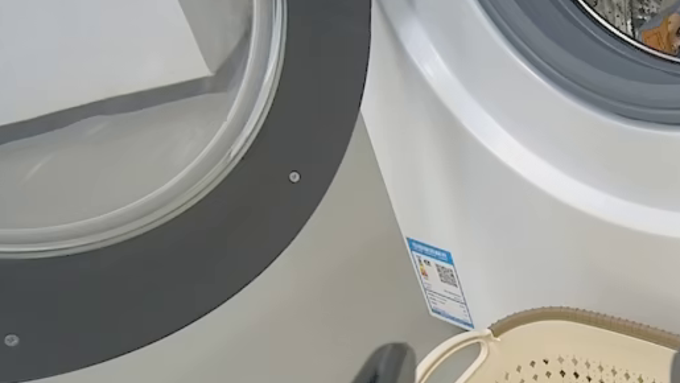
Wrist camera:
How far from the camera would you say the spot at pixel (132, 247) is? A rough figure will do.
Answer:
~47cm
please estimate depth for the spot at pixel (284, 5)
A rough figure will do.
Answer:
~45cm
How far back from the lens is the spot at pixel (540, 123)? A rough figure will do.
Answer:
~46cm
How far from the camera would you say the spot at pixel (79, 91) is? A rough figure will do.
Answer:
~43cm
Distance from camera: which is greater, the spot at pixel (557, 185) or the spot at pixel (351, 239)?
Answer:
the spot at pixel (351, 239)
